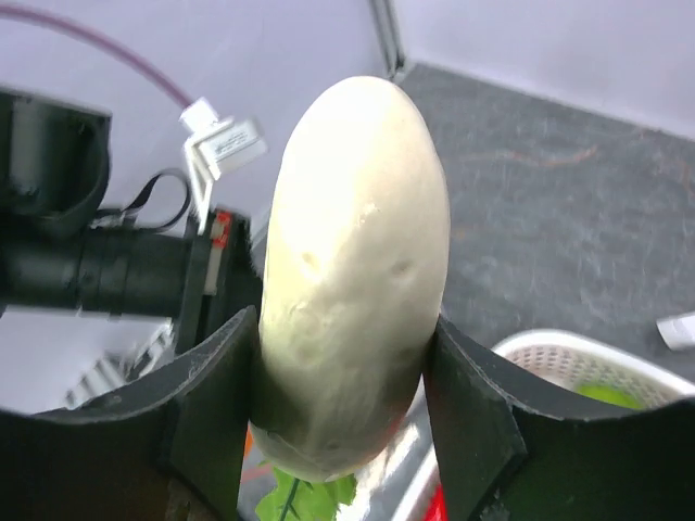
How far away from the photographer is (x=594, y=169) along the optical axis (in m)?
0.559

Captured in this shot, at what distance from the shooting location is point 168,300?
0.254m

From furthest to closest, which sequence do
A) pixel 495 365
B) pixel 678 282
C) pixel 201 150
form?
pixel 678 282, pixel 201 150, pixel 495 365

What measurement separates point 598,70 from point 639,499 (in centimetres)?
67.1

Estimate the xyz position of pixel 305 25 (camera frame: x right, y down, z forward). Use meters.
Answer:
(-0.061, -0.359, 0.642)

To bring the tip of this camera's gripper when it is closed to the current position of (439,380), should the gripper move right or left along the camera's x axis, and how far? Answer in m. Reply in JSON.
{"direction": "right", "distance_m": 0.027}

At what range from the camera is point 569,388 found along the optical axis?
1.455ft

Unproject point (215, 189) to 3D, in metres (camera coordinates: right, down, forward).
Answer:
(-0.204, -0.113, 0.667)

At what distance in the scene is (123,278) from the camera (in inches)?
9.53

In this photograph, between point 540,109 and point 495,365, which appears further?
point 540,109

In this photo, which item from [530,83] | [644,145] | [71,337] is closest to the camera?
[644,145]

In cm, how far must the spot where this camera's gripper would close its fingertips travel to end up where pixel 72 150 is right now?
17.1

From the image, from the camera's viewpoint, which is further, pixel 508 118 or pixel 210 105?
pixel 508 118

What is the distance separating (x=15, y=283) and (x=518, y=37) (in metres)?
0.667

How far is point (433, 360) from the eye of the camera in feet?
0.392

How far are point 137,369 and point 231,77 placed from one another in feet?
1.504

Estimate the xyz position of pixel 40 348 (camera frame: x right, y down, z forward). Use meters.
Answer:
(-0.422, 0.121, 0.582)

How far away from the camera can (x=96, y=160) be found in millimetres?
226

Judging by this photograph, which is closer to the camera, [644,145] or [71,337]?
[644,145]

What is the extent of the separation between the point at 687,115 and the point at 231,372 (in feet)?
2.188

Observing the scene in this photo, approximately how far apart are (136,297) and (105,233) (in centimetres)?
4.1

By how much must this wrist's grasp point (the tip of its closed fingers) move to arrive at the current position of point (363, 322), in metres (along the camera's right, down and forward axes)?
(0.006, -0.006, -0.045)

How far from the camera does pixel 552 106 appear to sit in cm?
62.6

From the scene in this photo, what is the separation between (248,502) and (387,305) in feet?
1.606

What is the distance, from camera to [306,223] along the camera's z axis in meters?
0.100

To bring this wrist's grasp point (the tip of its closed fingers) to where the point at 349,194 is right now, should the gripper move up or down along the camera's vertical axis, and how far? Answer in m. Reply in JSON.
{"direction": "up", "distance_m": 0.036}

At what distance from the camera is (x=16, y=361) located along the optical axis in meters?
0.565
